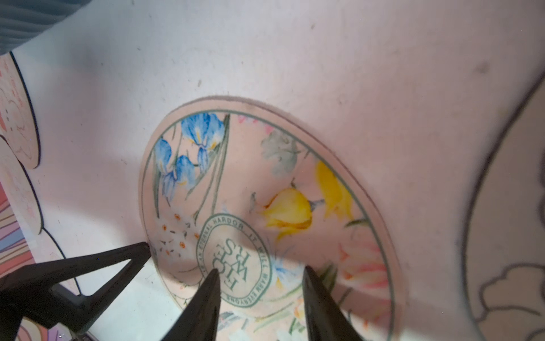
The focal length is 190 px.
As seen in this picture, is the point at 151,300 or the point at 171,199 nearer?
the point at 171,199

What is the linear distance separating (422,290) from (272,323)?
3.34 inches

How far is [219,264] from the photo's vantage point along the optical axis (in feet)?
0.43

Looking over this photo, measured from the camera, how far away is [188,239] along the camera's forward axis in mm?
140

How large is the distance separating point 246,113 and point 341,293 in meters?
0.09

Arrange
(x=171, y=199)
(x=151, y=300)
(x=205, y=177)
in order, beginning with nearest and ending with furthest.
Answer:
(x=205, y=177) → (x=171, y=199) → (x=151, y=300)

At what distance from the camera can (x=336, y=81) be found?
7.2 centimetres

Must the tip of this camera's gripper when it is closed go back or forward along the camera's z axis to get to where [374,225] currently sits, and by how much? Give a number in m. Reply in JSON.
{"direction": "back", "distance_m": 0.018}

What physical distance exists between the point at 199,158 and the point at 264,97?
0.06 metres

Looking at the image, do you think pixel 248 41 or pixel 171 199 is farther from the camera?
pixel 171 199

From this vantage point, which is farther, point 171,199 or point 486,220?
point 171,199

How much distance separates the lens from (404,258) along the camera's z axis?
0.246ft

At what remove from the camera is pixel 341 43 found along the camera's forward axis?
6.9 cm

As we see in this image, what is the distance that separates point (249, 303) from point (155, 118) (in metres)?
0.13

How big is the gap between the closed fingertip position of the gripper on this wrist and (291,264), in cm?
1.6

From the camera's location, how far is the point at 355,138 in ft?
0.24

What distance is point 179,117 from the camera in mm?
116

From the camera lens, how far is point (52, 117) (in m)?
0.21

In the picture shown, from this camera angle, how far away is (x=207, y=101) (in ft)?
0.34

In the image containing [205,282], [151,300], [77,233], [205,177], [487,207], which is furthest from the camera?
[77,233]

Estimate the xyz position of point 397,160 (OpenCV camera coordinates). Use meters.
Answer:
(0.048, -0.003, 0.069)

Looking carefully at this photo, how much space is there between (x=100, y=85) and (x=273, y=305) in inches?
7.72

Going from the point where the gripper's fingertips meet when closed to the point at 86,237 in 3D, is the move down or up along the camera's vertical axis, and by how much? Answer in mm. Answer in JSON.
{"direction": "down", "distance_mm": 32}

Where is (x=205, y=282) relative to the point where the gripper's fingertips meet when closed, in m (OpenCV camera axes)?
(-0.026, -0.005, -0.013)

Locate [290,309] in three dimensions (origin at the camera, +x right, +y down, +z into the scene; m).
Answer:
(0.015, 0.075, 0.109)

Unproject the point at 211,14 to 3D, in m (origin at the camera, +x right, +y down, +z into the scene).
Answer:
(-0.025, -0.068, 0.090)

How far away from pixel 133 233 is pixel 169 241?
57mm
